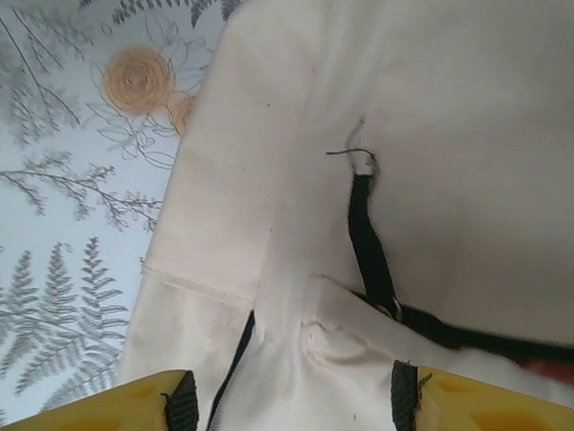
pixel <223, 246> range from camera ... 198 millimetres.
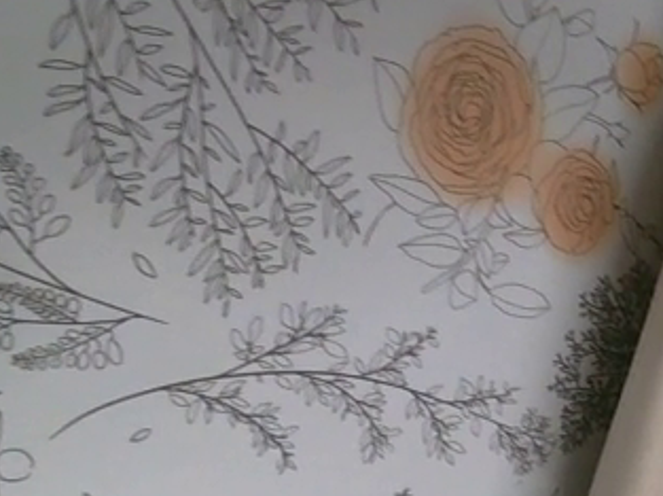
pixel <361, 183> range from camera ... 184 millimetres.
